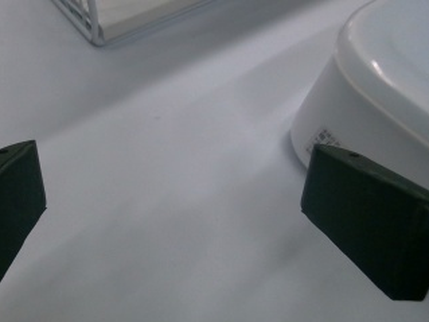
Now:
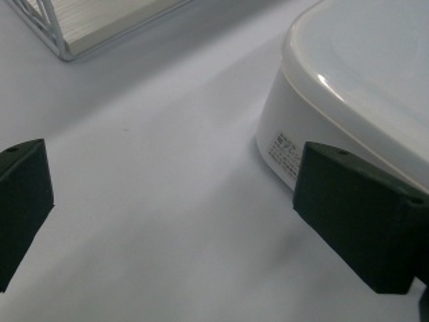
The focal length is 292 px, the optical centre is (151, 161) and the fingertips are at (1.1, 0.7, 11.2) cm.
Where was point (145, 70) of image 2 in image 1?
[179, 60]
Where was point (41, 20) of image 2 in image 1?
[75, 4]
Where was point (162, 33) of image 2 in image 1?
[197, 24]
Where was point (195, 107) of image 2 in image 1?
[229, 99]
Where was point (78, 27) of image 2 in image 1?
[114, 12]
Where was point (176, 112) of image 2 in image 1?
[210, 103]
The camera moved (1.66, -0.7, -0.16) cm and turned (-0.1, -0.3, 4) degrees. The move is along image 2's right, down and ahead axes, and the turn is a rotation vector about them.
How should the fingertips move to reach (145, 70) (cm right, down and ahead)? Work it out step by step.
Same point in image 1: (179, 60)
Lens distortion: small
Corrected for the turn = (179, 60) rotated by (0.1, 0.3, -4) degrees = (173, 58)
Shift in x = 173 − 145 = 28 px
Pixels from centre = 173 − 151 = 22 px
Depth = (focal length × move right − pixels from centre × move ahead) / shift = (292 × 1.66 − 22 × (-0.16)) / 28 = (484.72 − (-3.52)) / 28 = 488.24 / 28 = 17.4 cm
Right of the camera = (x − centre x) × depth / focal length = (145 − 151) × 17.4 / 292 = -0.4 cm
Down from the camera = (y − centre y) × depth / focal length = (70 − 161) × 17.4 / 292 = -5.4 cm
Offset = (right, down, depth) − fingertips = (-0.4, -5.4, 17.4) − (1.1, 0.7, 11.2) = (-1.5, -6.1, 6.2) cm
Between the fingers? no
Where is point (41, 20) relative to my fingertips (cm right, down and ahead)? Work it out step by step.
Same point in image 1: (75, 4)
Lens distortion: small
Corrected for the turn = (75, 4) rotated by (0.1, 0.3, -4) degrees = (66, 9)
Shift in x = 66 − 41 = 25 px
Pixels from centre = 66 − 151 = -85 px
Depth = (focal length × move right − pixels from centre × move ahead) / shift = (292 × 1.66 − (-85) × (-0.16)) / 25 = (484.72 − 13.6) / 25 = 471.12 / 25 = 18.8 cm
Right of the camera = (x − centre x) × depth / focal length = (41 − 151) × 18.8 / 292 = -7.1 cm
Down from the camera = (y − centre y) × depth / focal length = (20 − 161) × 18.8 / 292 = -9.1 cm
Offset = (right, down, depth) − fingertips = (-7.1, -9.1, 18.8) − (1.1, 0.7, 11.2) = (-8.2, -9.8, 7.6) cm
Between the fingers? no
